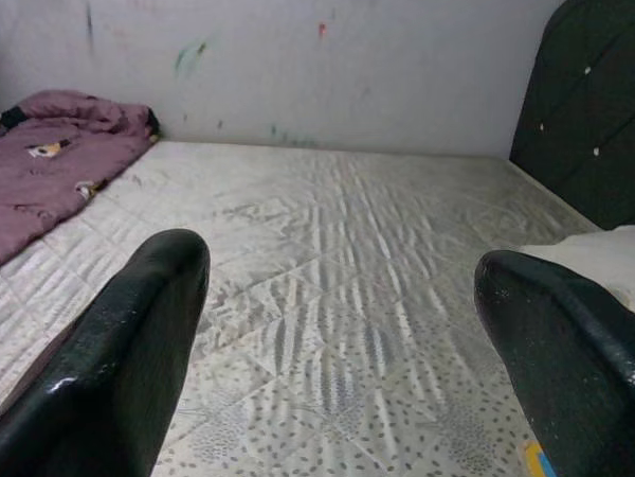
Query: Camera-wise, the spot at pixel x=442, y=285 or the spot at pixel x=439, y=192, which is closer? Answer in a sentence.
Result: The spot at pixel x=442, y=285 sits closer.
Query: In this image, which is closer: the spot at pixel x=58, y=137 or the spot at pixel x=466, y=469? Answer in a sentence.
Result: That's the spot at pixel x=466, y=469.
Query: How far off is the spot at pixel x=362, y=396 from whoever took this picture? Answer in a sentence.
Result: The spot at pixel x=362, y=396 sits about 22.9 inches away.
